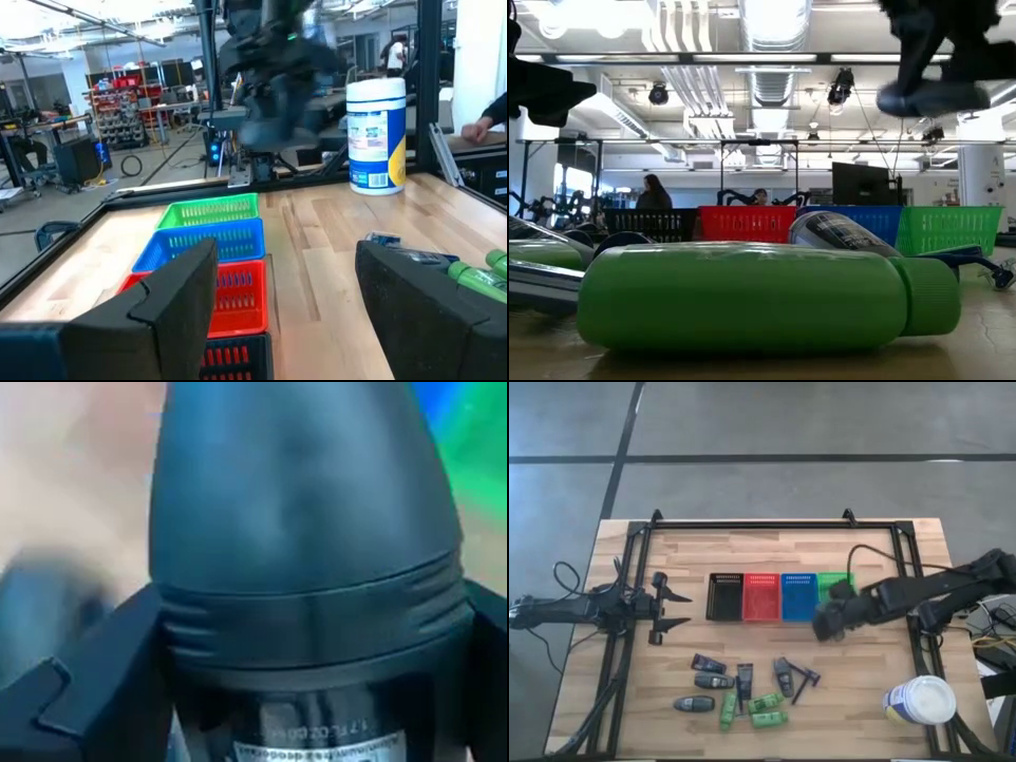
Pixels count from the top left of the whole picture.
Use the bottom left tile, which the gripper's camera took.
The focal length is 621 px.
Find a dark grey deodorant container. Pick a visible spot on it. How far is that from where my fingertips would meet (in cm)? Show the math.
Where the fingertips would meet: at (326, 618), depth ≈ 10.9 cm
Dark grey deodorant container: at (305, 581), depth ≈ 7.9 cm
Forward = object depth - fingertip depth = 7.9 - 10.9 = -3.0 cm
Right of the fingertips ≈ -0.6 cm
Down from the fingertips ≈ -1.0 cm
Total distance = √(forward² + right² + down²) = √((-3.0)² + (-0.6)² + (-1.0)²) = 3.2 cm
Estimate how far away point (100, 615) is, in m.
0.291
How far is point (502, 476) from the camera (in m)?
0.244
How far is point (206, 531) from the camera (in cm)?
8.4
